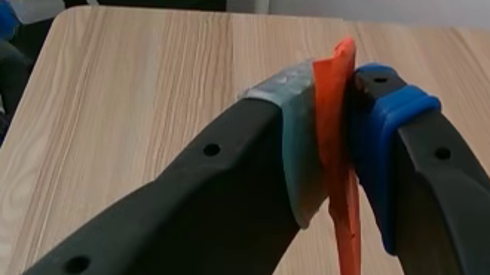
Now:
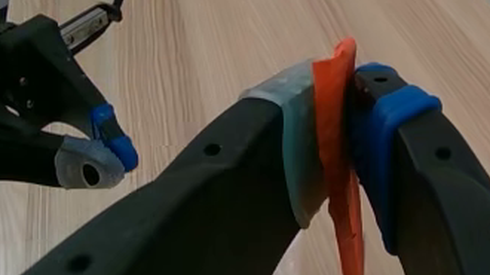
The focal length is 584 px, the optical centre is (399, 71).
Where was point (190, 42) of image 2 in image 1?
hidden
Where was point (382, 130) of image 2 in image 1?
on the gripper
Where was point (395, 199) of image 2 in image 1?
on the gripper
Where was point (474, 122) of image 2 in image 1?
out of view
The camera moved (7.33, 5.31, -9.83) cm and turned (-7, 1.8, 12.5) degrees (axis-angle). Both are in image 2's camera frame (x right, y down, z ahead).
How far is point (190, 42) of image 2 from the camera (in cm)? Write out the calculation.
Match in image 1: hidden, so can't triangulate
Depth by eye ≈ 70.6 cm
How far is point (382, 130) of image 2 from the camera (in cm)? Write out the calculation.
Match in image 1: it moves with the camera, so can't triangulate
Depth by eye ≈ 10.0 cm
